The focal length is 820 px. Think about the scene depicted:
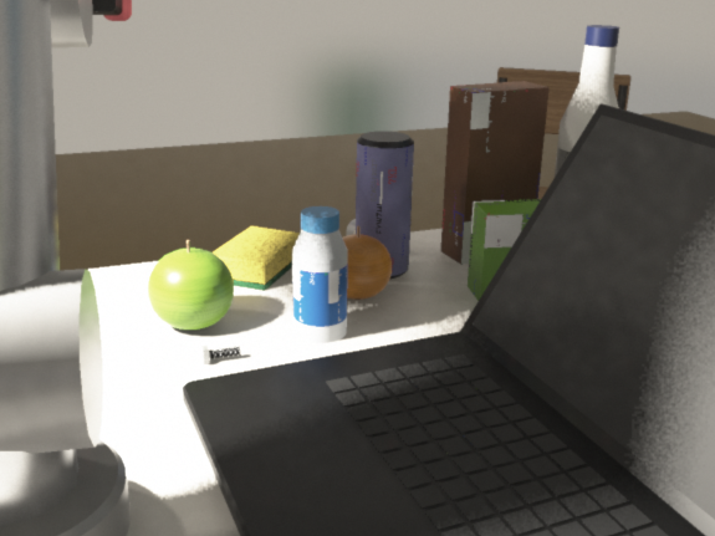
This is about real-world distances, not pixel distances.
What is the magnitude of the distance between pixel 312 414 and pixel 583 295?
0.205 meters

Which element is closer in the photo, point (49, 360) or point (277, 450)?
point (49, 360)

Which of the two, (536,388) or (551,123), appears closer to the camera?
(536,388)

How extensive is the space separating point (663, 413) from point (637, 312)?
72 millimetres

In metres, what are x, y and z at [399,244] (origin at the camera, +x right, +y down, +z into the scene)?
(0.040, -0.022, 0.775)

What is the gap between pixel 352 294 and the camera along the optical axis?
0.722 m

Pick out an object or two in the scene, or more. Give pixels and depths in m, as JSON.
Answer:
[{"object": "box", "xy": [490, 153], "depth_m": 0.793}, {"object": "laptop", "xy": [536, 387], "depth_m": 0.573}, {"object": "bolt", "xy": [218, 352], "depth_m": 0.627}, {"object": "bottle", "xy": [320, 277], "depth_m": 0.640}]

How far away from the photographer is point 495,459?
496 millimetres

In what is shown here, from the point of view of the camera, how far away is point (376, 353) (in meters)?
0.621

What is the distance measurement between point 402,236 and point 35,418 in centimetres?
45.3

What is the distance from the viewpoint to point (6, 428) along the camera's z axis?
37.3cm

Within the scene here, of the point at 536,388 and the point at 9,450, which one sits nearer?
the point at 9,450

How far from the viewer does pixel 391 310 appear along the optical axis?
72.2 cm

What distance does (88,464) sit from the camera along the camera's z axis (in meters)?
0.448

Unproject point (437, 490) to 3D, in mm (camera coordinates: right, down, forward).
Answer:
(45, 126, 467)

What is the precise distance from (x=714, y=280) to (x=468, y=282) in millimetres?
298

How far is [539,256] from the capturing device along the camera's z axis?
62.2 cm

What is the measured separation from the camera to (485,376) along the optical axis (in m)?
0.590
